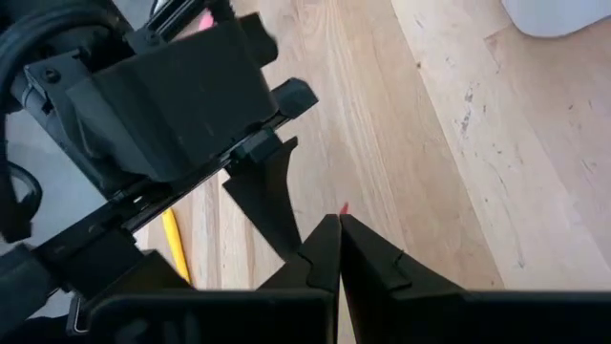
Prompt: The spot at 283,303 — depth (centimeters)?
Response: around 3.5 centimeters

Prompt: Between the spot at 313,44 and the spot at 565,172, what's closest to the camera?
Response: the spot at 565,172

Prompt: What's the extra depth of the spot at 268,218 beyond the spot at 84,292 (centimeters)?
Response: around 7.1 centimeters

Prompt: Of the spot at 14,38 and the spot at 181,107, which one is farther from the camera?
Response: the spot at 14,38

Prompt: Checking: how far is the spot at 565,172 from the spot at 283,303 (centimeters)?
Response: around 20.1 centimeters

